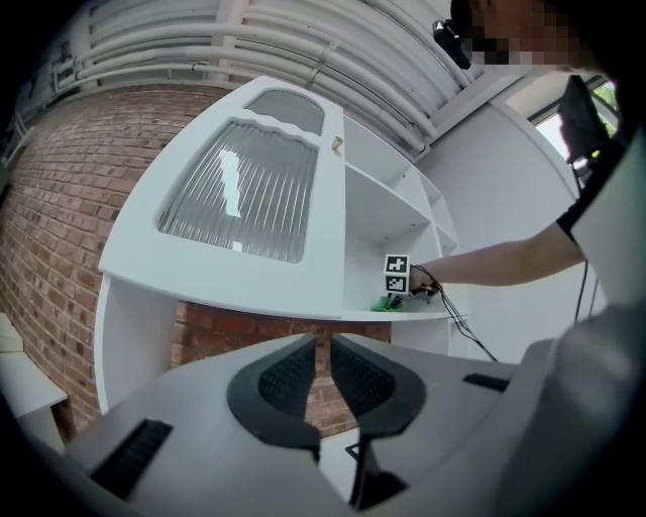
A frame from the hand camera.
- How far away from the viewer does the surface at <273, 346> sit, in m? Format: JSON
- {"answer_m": 0.082}
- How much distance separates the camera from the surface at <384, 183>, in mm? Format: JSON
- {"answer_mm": 689}
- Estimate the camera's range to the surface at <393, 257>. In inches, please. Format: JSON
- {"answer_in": 15.3}
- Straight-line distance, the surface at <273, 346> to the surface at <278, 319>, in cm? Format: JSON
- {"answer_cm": 40.5}
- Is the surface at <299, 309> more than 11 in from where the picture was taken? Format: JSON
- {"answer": false}
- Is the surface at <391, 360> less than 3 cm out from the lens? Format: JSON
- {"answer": false}
